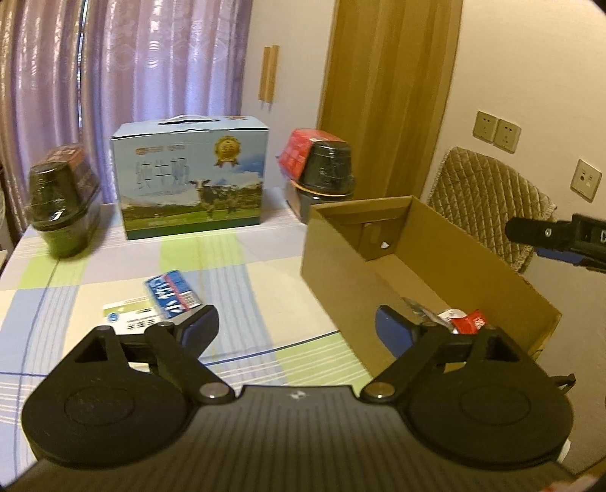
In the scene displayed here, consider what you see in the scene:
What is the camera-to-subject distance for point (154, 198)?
1.483 feet

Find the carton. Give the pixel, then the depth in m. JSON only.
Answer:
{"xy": [341, 273], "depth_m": 0.347}

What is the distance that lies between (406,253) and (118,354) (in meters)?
0.520

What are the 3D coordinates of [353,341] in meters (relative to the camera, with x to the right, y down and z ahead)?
(0.071, 0.130, 0.347)

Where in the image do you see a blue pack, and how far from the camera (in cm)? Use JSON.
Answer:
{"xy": [172, 293], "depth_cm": 31.7}

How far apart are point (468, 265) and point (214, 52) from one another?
1.340m

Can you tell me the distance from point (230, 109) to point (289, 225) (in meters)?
0.984

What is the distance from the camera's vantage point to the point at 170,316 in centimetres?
28.9

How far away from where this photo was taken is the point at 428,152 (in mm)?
918

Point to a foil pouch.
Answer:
(417, 307)

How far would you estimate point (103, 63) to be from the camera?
874 mm

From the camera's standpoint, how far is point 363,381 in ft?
1.026

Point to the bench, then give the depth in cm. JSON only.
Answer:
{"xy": [265, 288], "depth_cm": 43.2}

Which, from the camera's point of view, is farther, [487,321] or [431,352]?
[487,321]

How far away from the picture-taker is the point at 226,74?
3.831ft

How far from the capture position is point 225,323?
363 mm

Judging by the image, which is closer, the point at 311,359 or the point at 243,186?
the point at 311,359

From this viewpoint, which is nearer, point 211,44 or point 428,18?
point 428,18

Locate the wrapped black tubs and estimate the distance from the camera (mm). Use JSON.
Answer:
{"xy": [326, 170], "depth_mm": 521}

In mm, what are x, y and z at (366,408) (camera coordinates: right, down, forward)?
(15, 38, 54)

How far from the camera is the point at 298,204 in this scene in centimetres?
58.8

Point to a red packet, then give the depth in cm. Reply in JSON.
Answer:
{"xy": [470, 322], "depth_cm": 34.9}

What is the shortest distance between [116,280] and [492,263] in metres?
0.583
